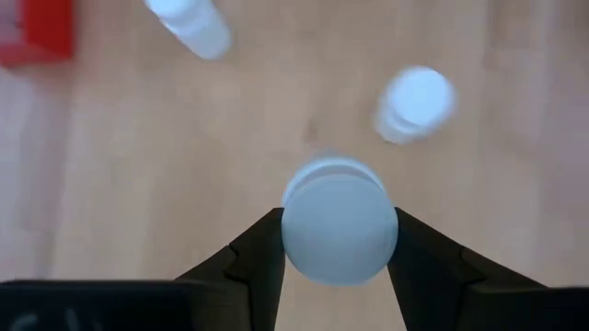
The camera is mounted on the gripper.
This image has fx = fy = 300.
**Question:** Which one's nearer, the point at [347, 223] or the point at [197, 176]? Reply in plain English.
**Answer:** Of the point at [347, 223] and the point at [197, 176], the lower depth value goes to the point at [347, 223].

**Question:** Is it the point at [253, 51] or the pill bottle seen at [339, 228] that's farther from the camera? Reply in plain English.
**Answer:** Of the point at [253, 51] and the pill bottle seen at [339, 228], the more distant from the viewpoint is the point at [253, 51].

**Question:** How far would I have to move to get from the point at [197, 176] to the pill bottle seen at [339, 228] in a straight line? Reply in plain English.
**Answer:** Taking depth into account, the point at [197, 176] and the pill bottle seen at [339, 228] are 20.8 cm apart.

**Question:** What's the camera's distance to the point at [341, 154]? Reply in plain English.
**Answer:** Measured from the camera, the point at [341, 154] is 25.8 cm away.

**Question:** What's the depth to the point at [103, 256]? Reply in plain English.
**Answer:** The depth of the point at [103, 256] is 27.7 cm.

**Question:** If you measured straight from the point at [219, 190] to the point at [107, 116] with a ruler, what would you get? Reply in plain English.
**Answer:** The real-world distance between the point at [219, 190] and the point at [107, 116] is approximately 13.5 cm.

